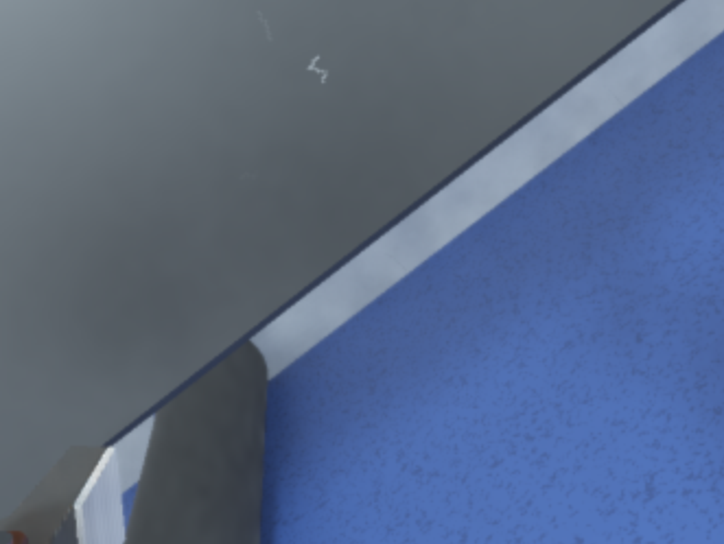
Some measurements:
Q1. How far is the point at (125, 162) to the point at (132, 341)? (Unit: millimetres)
A1. 32mm

Q2. Tell me the distance between the camera and the point at (202, 300). (Unit: millimetres)
A2. 183mm

Q3. Guess how far the point at (3, 164) is from the lens. (Unit: millimetres)
A3. 173mm

Q4. Tell me how far into the scene the point at (125, 162) sits, measured from the camera. (Unit: millimetres)
A4. 174mm

Q5. What distance is the point at (370, 112) from the camera at? (Unit: millimetres)
A5. 173mm

Q6. How far is the point at (370, 112) to the point at (3, 164)? (Unit: millimetres)
A6. 60mm

Q7. How far from the camera would you say the point at (132, 341) is? (Unit: millimetres)
A7. 185mm

